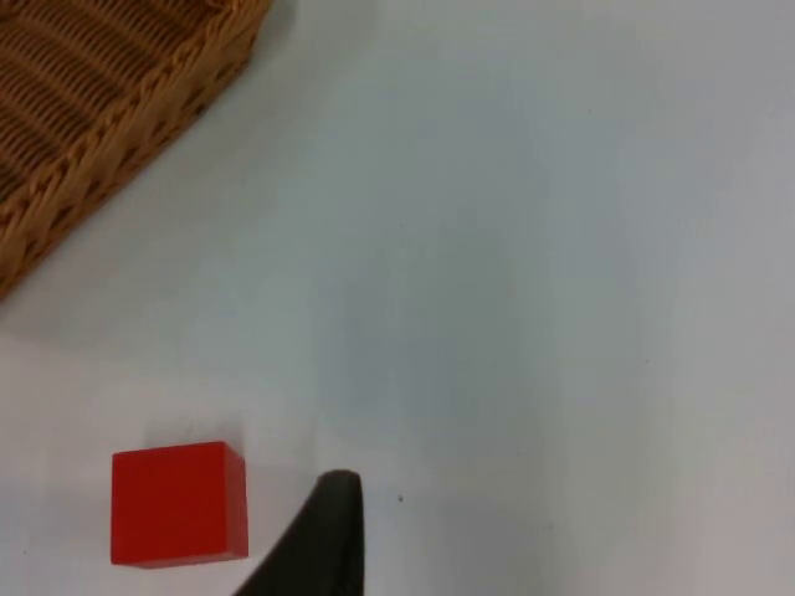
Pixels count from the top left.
**Quick one: in the image, is the red cube seen at x=178, y=497 down or up from the wicker basket seen at x=106, y=80? Return JSON.**
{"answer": "down"}

**Is the red cube seen at x=178, y=497 more than 0.13 m wide? Return JSON.**
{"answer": false}

